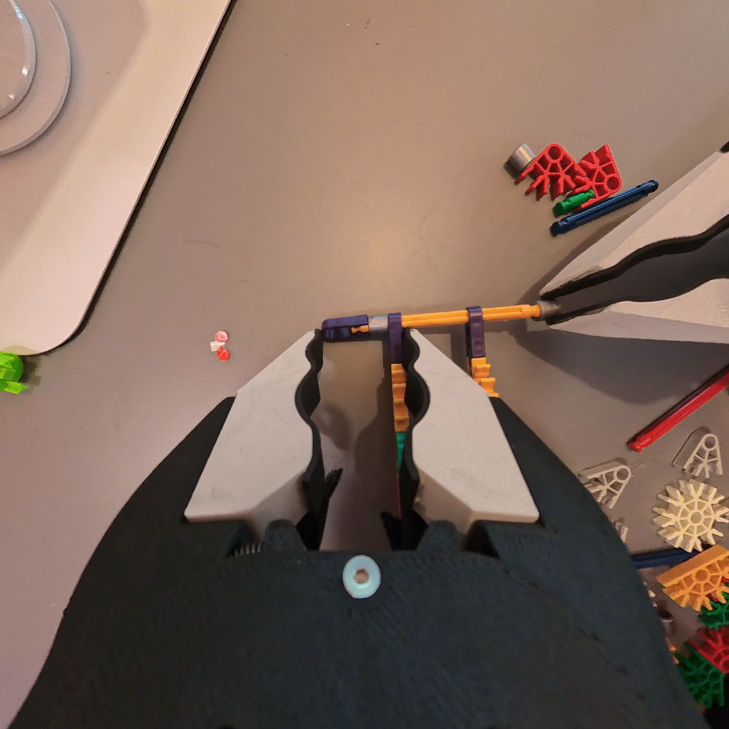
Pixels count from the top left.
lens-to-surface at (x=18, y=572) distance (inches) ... 6.0
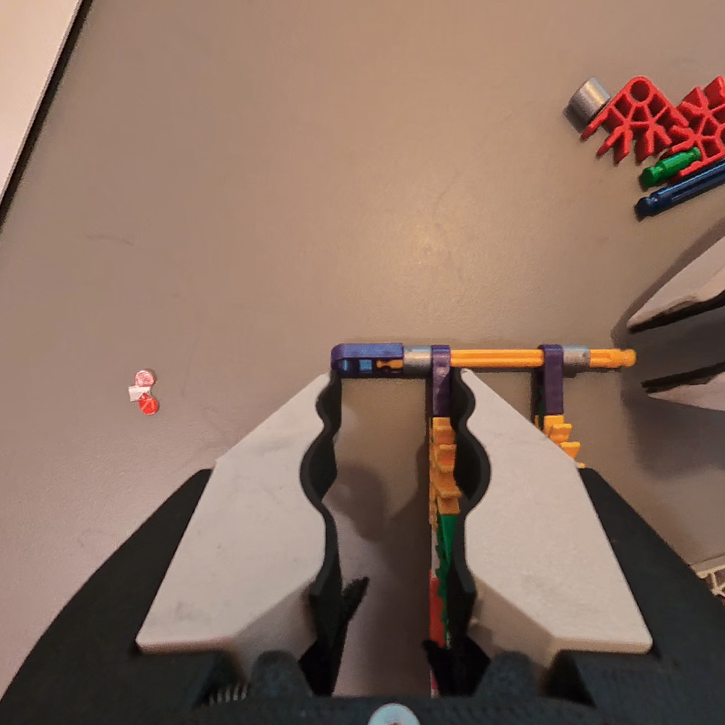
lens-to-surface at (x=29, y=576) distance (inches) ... 6.2
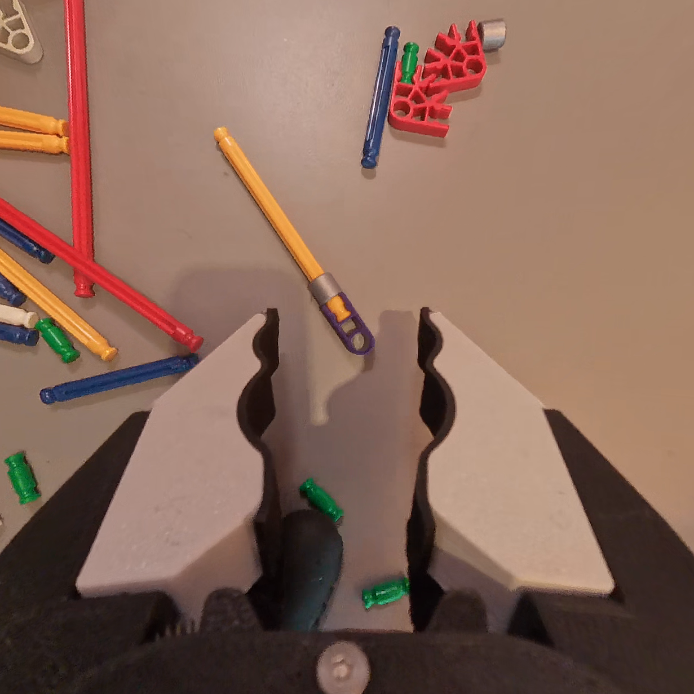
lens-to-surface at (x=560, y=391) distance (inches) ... 6.7
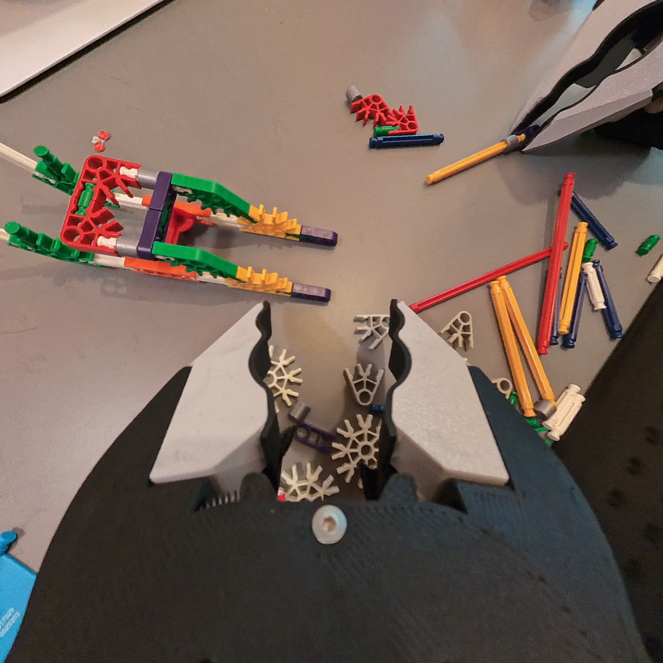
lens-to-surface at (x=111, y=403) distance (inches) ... 5.9
